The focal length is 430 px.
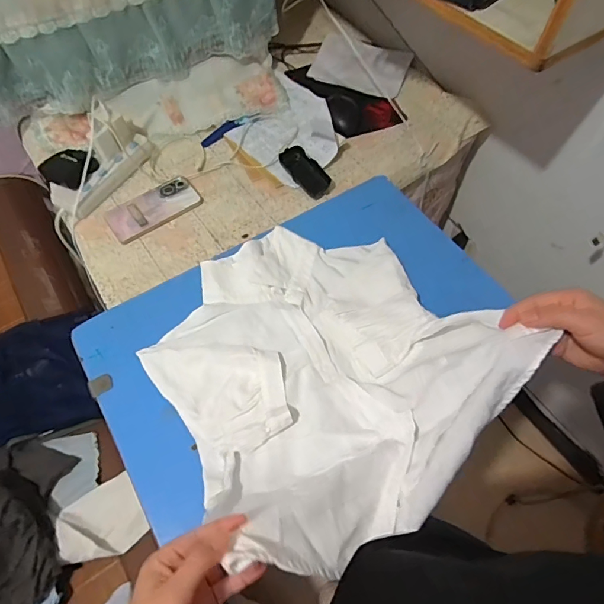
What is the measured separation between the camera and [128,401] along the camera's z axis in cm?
61.2

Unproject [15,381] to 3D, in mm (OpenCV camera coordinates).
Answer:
(-614, 169, 928)

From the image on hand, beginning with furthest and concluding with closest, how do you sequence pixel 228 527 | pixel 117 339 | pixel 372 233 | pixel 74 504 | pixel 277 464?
1. pixel 74 504
2. pixel 372 233
3. pixel 117 339
4. pixel 277 464
5. pixel 228 527

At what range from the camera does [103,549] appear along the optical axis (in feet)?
2.65

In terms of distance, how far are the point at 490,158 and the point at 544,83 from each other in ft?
0.81

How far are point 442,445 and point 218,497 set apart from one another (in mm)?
255

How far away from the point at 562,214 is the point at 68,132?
3.368 ft

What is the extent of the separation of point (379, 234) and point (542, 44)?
0.33 metres

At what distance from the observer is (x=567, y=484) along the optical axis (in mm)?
1246

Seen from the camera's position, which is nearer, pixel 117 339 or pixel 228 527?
pixel 228 527

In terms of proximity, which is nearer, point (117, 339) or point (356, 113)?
point (117, 339)

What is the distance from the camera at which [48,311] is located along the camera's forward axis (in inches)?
43.86

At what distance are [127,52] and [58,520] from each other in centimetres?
91.9

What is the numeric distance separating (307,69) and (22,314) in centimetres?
93.1

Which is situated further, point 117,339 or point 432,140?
point 432,140

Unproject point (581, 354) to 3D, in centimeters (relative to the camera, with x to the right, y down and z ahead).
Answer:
(26.7, 5.0, 41.5)

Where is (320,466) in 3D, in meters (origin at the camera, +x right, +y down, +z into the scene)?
(0.023, 0.208, 0.546)

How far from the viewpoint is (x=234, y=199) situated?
2.718 feet

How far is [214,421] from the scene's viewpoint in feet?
1.88

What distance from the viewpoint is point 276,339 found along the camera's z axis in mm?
656

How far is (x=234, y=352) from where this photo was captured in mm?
618

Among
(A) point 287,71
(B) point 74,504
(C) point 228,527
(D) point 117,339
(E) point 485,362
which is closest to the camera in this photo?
(C) point 228,527

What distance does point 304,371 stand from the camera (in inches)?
24.13
